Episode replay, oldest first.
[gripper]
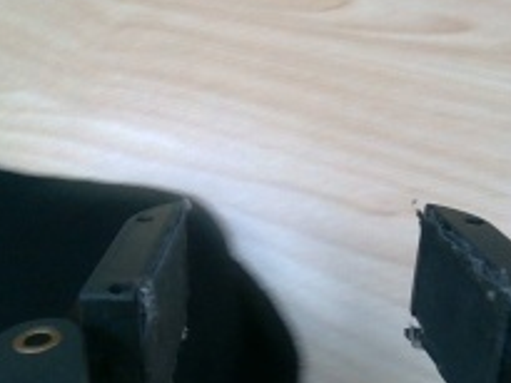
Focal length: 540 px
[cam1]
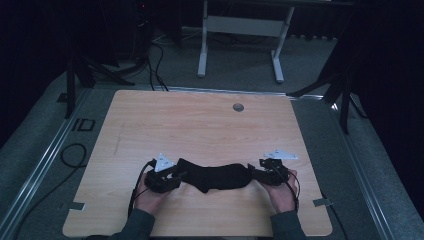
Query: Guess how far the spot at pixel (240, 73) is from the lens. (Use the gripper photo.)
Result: 8.5 inches
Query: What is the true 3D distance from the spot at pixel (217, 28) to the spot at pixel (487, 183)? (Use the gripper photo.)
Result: 4.9 inches
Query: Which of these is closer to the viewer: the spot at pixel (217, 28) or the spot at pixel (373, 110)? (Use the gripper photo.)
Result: the spot at pixel (373, 110)
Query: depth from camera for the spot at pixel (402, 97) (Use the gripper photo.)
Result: 8.0 inches
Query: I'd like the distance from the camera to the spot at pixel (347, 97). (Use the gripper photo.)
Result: 8.1 inches
